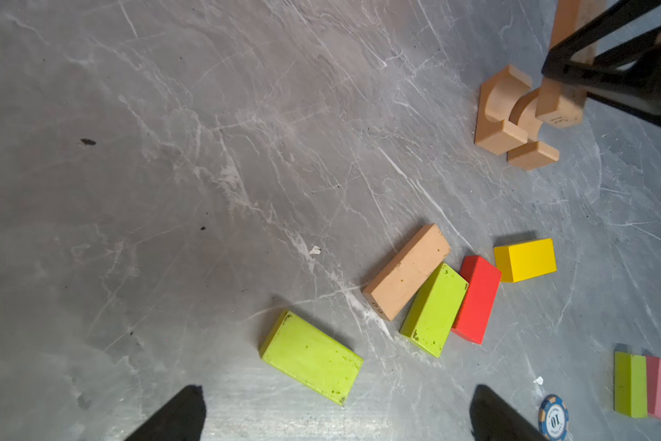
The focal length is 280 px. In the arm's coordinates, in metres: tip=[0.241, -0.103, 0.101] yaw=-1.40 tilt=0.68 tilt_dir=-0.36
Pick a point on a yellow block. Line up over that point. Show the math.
Yellow block: pixel (525, 260)
Where the gripper would land: (285, 349)
Offset right in the picture ~ 0.212 m
Offset up in the picture ~ 0.052 m
Picture right, in the arm's axes = (cos(yaw), sin(yaw)) = (cos(-1.40), sin(-1.40)) = (0.170, -0.985)
Picture up, in the arm's axes = (-sin(yaw), cos(yaw)) = (0.985, 0.170)
Move = offset right * picture right + offset up * picture up = 0.212 * (0.170, -0.985) + 0.052 * (0.985, 0.170) = (0.087, -0.200) m
New position = tip + move = (0.241, -0.103) + (0.087, -0.200) = (0.328, -0.303) m
Distance to move = sqrt(0.087**2 + (-0.200)**2) = 0.218 m
Lined up before the move (within 0.02 m)? 0.218 >= 0.02, so no
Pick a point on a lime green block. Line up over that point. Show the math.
Lime green block: pixel (299, 349)
Where the gripper would land: (285, 349)
Offset right in the picture ~ 0.009 m
Offset up in the picture ~ -0.002 m
Picture right, in the arm's axes = (cos(yaw), sin(yaw)) = (cos(-1.40), sin(-1.40)) = (0.170, -0.985)
Picture up, in the arm's axes = (-sin(yaw), cos(yaw)) = (0.985, 0.170)
Move = offset right * picture right + offset up * picture up = 0.009 * (0.170, -0.985) + (-0.002) * (0.985, 0.170) = (0.000, -0.009) m
New position = tip + move = (0.241, -0.103) + (0.000, -0.009) = (0.241, -0.112) m
Distance to move = sqrt(0.000**2 + (-0.009)**2) = 0.009 m
Lined up before the move (within 0.02 m)? 0.009 < 0.02, so yes
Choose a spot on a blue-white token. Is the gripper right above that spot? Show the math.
Blue-white token: pixel (552, 418)
Where the gripper would land: (285, 349)
Offset right in the picture ~ 0.256 m
Offset up in the picture ~ -0.087 m
Picture right, in the arm's axes = (cos(yaw), sin(yaw)) = (cos(-1.40), sin(-1.40)) = (0.170, -0.985)
Picture up, in the arm's axes = (-sin(yaw), cos(yaw)) = (0.985, 0.170)
Move = offset right * picture right + offset up * picture up = 0.256 * (0.170, -0.985) + (-0.087) * (0.985, 0.170) = (-0.042, -0.267) m
New position = tip + move = (0.241, -0.103) + (-0.042, -0.267) = (0.199, -0.370) m
Distance to move = sqrt((-0.042)**2 + (-0.267)**2) = 0.270 m
Lined up (within 0.02 m)? 0.270 >= 0.02, so no
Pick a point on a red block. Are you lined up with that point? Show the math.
Red block: pixel (483, 276)
Where the gripper would land: (285, 349)
Offset right in the picture ~ 0.162 m
Offset up in the picture ~ 0.039 m
Picture right, in the arm's axes = (cos(yaw), sin(yaw)) = (cos(-1.40), sin(-1.40)) = (0.170, -0.985)
Picture up, in the arm's axes = (-sin(yaw), cos(yaw)) = (0.985, 0.170)
Move = offset right * picture right + offset up * picture up = 0.162 * (0.170, -0.985) + 0.039 * (0.985, 0.170) = (0.066, -0.153) m
New position = tip + move = (0.241, -0.103) + (0.066, -0.153) = (0.307, -0.256) m
Distance to move = sqrt(0.066**2 + (-0.153)**2) = 0.167 m
Lined up (within 0.02 m)? 0.167 >= 0.02, so no
